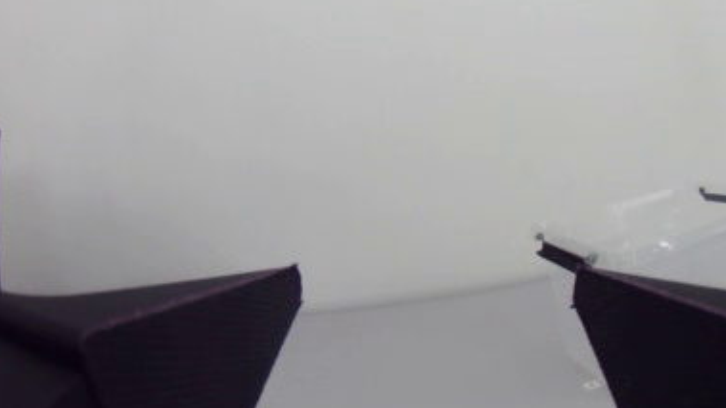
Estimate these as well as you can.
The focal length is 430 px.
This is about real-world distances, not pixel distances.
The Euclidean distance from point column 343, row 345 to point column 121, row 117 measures 0.679 m.
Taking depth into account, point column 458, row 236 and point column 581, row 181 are 0.255 m apart.
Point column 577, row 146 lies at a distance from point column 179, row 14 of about 0.848 m.
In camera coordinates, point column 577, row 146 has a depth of 0.726 m.
